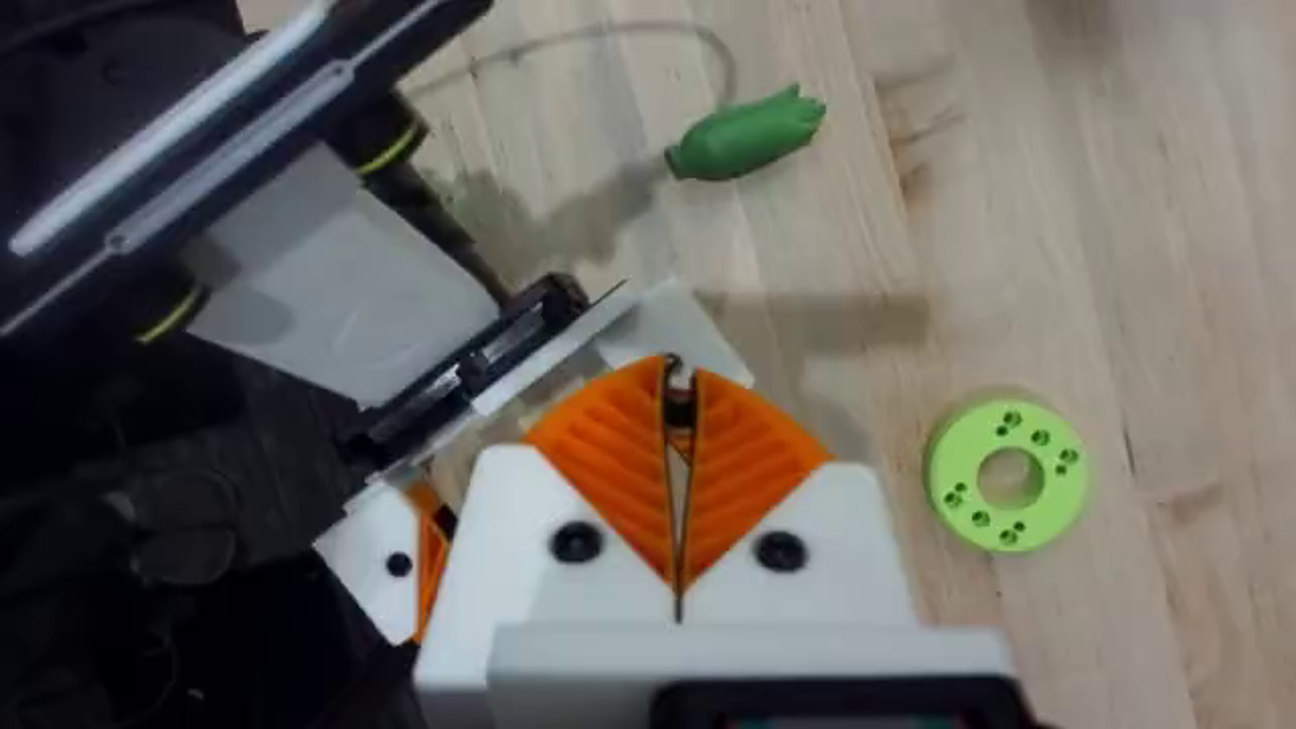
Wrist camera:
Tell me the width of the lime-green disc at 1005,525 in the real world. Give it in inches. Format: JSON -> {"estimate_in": 3.5}
